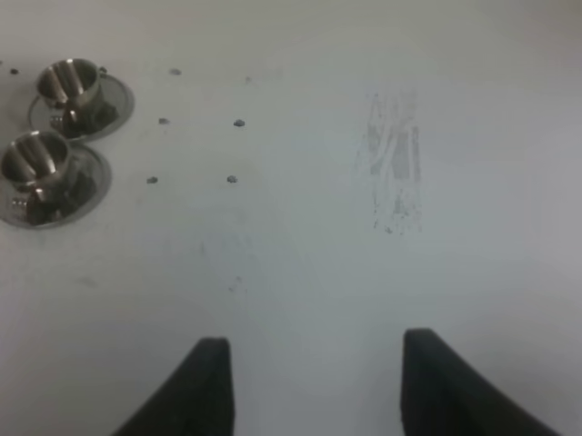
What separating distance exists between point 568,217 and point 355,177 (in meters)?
0.167

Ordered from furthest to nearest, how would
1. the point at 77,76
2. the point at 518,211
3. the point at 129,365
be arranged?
the point at 77,76 → the point at 518,211 → the point at 129,365

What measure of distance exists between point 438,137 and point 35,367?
36.6 centimetres

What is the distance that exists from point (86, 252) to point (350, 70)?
304mm

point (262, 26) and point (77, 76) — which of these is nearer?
point (77, 76)

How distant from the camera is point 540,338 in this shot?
0.353 feet

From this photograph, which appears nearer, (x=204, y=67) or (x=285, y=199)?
(x=285, y=199)

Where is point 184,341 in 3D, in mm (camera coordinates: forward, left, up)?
(379, 72, -82)

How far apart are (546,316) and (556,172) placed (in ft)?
0.451

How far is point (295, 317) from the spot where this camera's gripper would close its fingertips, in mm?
268

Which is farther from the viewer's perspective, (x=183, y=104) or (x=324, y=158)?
(x=183, y=104)

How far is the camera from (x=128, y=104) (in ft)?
1.737

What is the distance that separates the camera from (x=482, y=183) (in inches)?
17.77

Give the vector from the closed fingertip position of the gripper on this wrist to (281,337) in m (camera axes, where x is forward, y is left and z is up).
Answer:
(0.257, 0.010, -0.049)

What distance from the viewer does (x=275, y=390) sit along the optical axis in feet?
1.165

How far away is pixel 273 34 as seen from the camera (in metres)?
0.590

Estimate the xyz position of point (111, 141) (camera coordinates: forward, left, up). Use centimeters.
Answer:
(50.3, 16.2, 7.3)

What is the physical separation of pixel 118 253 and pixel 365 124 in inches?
9.53

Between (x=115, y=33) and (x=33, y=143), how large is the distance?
0.673 feet

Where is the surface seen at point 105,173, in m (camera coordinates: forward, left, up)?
(0.474, 0.158, 0.041)

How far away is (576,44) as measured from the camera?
554mm

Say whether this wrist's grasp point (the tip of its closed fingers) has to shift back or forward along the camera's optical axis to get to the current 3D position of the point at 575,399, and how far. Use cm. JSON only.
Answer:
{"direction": "back", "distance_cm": 2.5}

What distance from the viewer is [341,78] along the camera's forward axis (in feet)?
1.773

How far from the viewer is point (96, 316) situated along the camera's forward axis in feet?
1.293

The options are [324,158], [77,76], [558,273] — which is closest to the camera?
[558,273]

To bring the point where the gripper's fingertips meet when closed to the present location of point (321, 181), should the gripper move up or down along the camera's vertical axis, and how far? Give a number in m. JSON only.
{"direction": "up", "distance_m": 0.065}

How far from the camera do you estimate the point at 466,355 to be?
36.5cm
